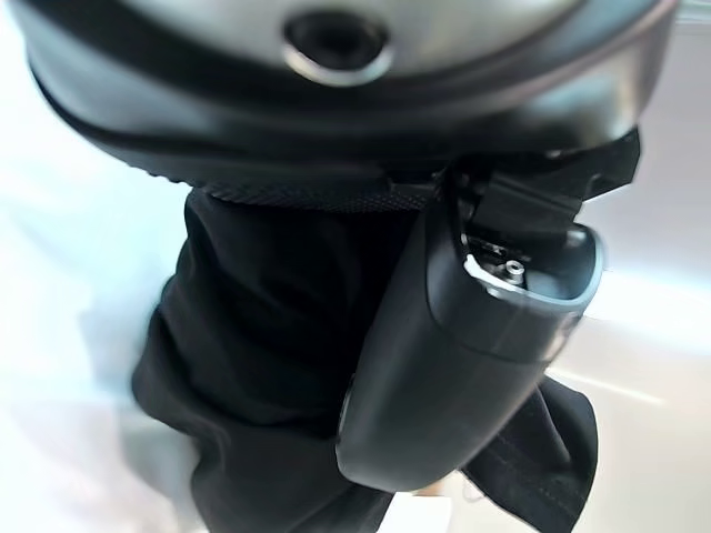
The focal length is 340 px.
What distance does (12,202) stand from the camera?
0.500 ft

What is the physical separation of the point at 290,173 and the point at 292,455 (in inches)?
3.42

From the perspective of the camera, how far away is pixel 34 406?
0.484ft

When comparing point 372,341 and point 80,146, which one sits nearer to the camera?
point 372,341

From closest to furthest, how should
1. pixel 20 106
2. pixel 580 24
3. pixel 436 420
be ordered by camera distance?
pixel 580 24 < pixel 436 420 < pixel 20 106

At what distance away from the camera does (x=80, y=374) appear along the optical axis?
16.0 cm

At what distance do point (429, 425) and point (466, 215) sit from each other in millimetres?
45

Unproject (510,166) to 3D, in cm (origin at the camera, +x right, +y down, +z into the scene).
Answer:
(2.4, -2.0, 5.9)

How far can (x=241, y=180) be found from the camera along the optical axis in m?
0.064

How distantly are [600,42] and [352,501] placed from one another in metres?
0.143

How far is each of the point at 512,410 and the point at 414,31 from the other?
0.067 m

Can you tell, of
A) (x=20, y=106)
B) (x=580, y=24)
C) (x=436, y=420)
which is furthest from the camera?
(x=20, y=106)

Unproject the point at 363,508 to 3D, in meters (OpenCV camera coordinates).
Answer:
(-0.003, 0.087, 0.129)

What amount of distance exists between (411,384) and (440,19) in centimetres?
6.0

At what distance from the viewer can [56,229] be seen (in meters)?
0.159

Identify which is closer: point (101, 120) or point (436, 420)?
point (101, 120)

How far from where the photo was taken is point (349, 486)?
0.369 feet

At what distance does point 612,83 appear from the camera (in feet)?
0.161

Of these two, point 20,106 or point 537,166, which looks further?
point 20,106

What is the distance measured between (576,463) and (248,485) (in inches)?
4.62

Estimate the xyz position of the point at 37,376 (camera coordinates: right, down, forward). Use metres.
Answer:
(-0.150, 0.044, 0.150)

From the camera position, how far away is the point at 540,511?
11.8 cm

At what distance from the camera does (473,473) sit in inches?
4.53
